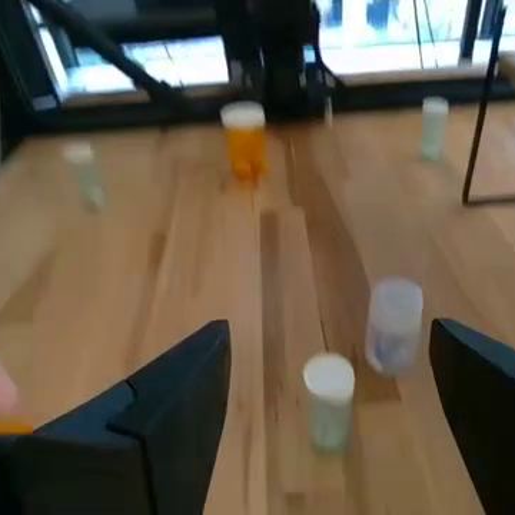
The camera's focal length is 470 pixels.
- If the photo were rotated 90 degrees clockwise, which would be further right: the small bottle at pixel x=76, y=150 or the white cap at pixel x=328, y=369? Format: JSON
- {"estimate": "the small bottle"}
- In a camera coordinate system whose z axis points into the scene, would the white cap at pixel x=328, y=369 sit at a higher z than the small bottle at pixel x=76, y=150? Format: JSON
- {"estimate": "no"}
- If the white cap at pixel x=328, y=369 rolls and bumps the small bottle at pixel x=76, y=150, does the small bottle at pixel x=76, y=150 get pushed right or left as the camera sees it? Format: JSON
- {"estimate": "left"}
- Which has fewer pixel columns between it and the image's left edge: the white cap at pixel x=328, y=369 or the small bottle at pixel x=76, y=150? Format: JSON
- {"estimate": "the small bottle"}
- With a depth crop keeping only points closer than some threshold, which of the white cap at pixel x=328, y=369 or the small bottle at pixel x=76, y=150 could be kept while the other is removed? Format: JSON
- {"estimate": "the white cap"}
